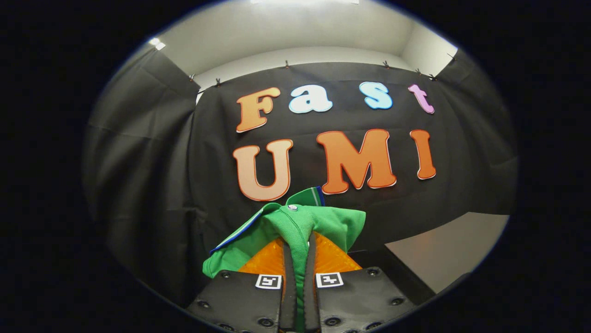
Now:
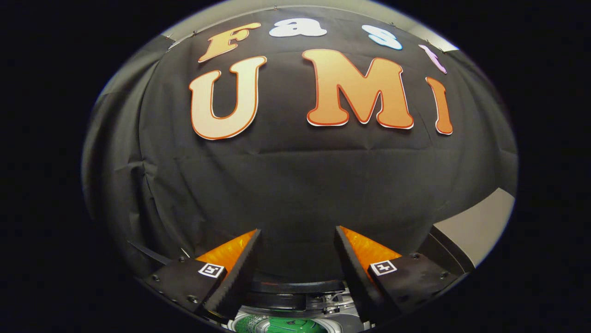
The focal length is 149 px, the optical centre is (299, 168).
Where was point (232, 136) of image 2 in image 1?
[273, 199]
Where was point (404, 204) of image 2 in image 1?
[393, 236]
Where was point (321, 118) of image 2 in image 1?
[331, 189]
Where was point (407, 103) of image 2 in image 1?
[390, 166]
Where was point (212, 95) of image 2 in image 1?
[255, 167]
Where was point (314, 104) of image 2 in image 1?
[326, 180]
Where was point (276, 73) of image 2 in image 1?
[300, 154]
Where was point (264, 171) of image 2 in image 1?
hidden
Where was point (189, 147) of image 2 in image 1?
[236, 202]
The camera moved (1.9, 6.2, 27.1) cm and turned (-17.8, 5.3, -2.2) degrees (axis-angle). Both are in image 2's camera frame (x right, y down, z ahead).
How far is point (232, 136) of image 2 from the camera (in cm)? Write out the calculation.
In image 1: (273, 199)
Lens distortion: too large to triangulate
Depth by eye ≈ 42.3 cm
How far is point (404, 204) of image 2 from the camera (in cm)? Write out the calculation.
In image 1: (393, 236)
Lens distortion: too large to triangulate
Depth by eye ≈ 44.9 cm
